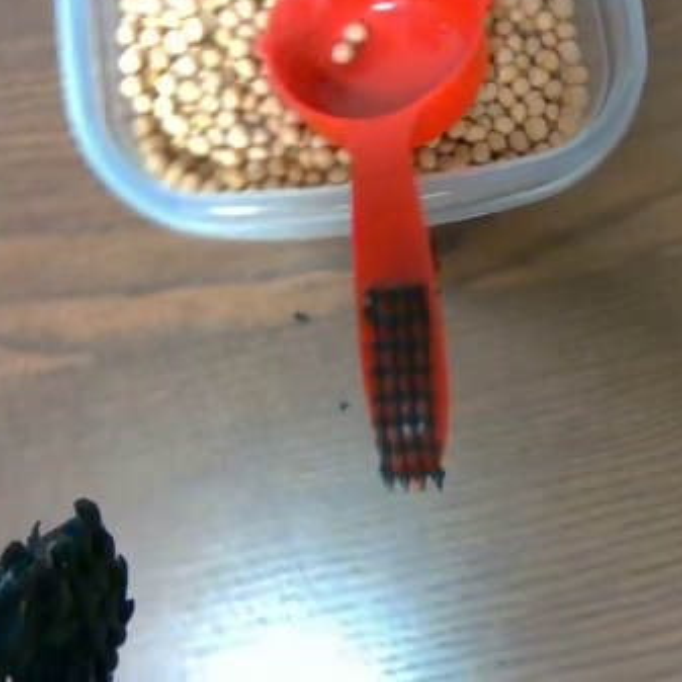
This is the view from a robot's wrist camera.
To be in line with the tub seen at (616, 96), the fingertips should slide 2 inches to the right.
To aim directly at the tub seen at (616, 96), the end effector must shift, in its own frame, up.
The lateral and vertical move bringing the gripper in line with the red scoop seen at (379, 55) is 1 inch to the left and 2 inches up.
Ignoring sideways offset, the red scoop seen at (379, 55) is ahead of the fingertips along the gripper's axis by 6 inches.
